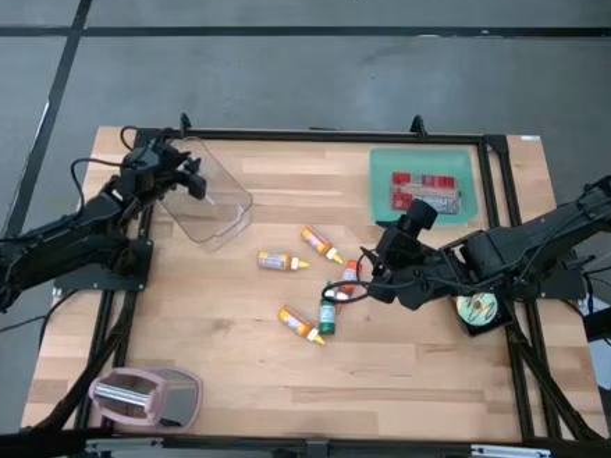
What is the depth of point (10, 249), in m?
0.71
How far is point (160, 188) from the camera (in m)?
0.94
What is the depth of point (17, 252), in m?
0.71
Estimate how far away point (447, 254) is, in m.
0.67
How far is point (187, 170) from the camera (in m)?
0.98
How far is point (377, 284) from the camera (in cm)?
75.3
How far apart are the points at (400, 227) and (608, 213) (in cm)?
30.7
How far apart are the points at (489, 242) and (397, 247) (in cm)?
13.7
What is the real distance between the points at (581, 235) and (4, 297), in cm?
97.6
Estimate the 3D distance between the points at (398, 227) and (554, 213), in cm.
24.1
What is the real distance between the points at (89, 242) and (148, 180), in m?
0.18
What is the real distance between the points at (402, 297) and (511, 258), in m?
0.16
